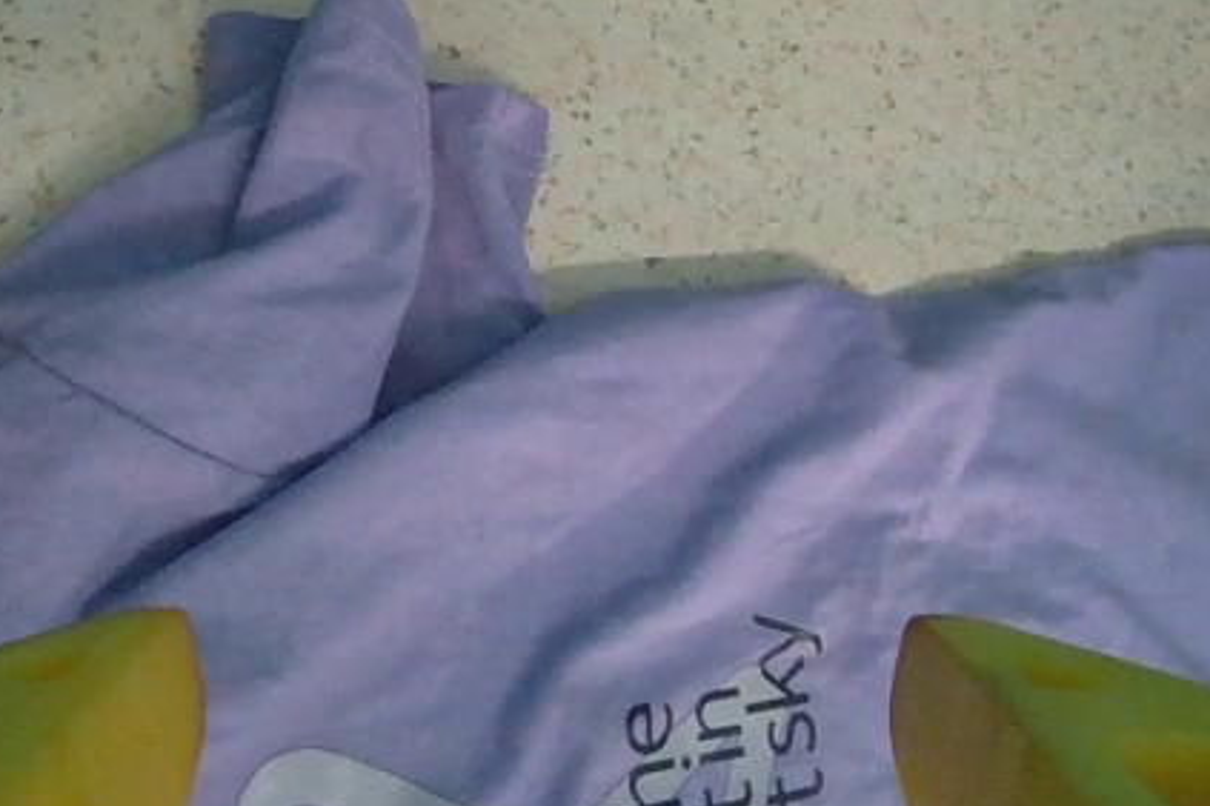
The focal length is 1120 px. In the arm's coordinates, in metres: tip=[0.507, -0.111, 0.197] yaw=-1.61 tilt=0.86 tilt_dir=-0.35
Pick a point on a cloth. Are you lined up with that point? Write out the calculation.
Cloth: pixel (550, 595)
Spot straight below the gripper: (284, 661)
Gap right in the picture ~ 0.064 m
Gap up in the picture ~ 0.017 m
Picture right, in the arm's axes = (cos(yaw), sin(yaw)) = (cos(-1.61), sin(-1.61)) = (-0.039, -0.999)
Picture up, in the arm's axes = (-sin(yaw), cos(yaw)) = (0.999, -0.039)
Move = gap right * picture right + gap up * picture up = 0.064 * (-0.039, -0.999) + 0.017 * (0.999, -0.039) = (0.014, -0.065) m
Goal = tip + move = (0.507, -0.111) + (0.014, -0.065) = (0.521, -0.176) m
Length of the move = sqrt(0.014**2 + (-0.065)**2) = 0.066 m
Lined up (within 0.02 m)? 0.066 >= 0.02, so no
